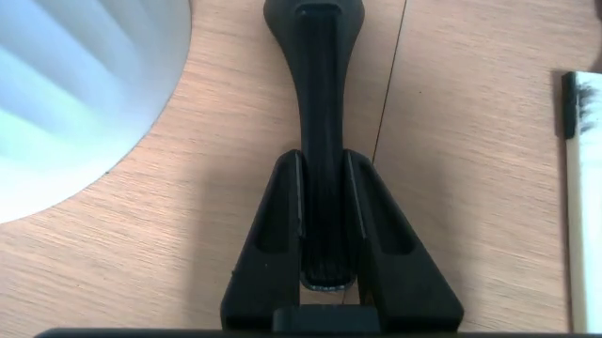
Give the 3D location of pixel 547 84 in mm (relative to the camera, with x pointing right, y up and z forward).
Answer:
(113, 39, 138)

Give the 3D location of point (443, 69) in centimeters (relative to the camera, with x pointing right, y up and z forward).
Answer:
(6.8, 4.7, 14.4)

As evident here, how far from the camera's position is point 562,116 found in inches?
5.37

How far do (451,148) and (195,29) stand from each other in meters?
0.134

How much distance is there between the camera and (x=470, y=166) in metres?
0.136

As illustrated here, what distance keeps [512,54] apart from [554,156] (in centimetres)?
5.0

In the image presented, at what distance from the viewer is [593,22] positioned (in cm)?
13.8

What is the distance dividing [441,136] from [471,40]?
0.049m

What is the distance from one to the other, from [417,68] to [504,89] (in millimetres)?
40

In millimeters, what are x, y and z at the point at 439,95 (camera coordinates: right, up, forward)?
(65, 34, 142)

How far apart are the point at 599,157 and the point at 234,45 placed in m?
0.167

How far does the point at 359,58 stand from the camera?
0.472 feet

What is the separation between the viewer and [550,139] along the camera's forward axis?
0.443 feet

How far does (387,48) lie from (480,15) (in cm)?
4.7

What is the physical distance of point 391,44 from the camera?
14.5 cm

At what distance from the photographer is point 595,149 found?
127 millimetres

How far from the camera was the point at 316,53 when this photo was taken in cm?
12.8

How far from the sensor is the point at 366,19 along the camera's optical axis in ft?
0.479
